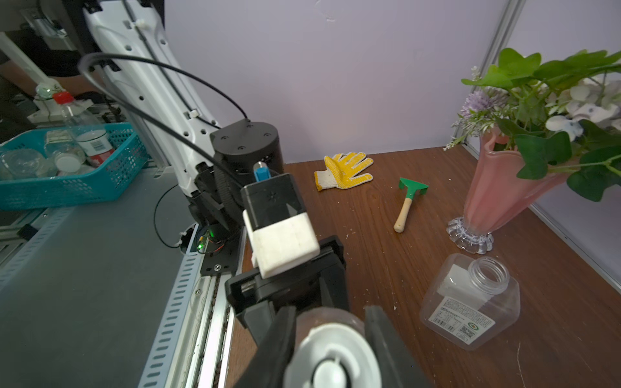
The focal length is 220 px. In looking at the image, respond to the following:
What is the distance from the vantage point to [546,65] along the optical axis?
0.252 metres

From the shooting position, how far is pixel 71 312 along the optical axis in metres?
0.408

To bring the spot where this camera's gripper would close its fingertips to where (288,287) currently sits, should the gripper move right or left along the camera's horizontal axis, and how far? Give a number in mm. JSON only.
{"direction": "left", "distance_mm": 26}

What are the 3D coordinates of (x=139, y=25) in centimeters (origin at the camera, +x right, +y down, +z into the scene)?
(-22.9, -19.9, 27.3)

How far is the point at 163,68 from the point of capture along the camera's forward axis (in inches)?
11.14

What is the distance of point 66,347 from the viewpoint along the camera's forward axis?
37.0 cm

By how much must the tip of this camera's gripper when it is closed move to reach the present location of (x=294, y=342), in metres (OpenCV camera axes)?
(-0.010, -0.002, -0.019)

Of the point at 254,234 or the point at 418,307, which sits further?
the point at 418,307

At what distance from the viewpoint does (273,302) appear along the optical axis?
16.8 centimetres

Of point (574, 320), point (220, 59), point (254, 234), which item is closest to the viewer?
point (254, 234)

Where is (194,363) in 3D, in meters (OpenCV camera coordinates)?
(-0.204, 0.252, 0.349)

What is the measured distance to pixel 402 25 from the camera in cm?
55.9

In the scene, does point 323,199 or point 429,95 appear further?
point 429,95

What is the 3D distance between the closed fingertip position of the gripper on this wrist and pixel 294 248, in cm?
3.6

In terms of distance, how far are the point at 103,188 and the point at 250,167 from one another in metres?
0.645

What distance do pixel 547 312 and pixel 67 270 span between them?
0.952 meters

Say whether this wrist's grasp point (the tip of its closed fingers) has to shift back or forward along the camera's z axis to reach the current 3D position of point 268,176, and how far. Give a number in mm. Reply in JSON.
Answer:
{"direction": "forward", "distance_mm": 59}

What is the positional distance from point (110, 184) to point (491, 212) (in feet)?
3.009

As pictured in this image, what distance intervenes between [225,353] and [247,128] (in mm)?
341

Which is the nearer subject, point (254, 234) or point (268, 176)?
point (254, 234)

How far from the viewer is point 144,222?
0.559 meters

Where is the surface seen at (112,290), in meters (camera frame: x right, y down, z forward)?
(-0.419, 0.176, 0.435)

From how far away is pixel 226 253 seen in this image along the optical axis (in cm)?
47.7

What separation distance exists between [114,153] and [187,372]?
0.595 metres

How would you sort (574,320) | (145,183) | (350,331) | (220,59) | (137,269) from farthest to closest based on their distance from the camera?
(145,183) → (220,59) → (137,269) → (574,320) → (350,331)

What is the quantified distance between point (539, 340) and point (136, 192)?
97.1 centimetres

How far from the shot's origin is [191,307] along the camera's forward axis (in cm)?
40.7
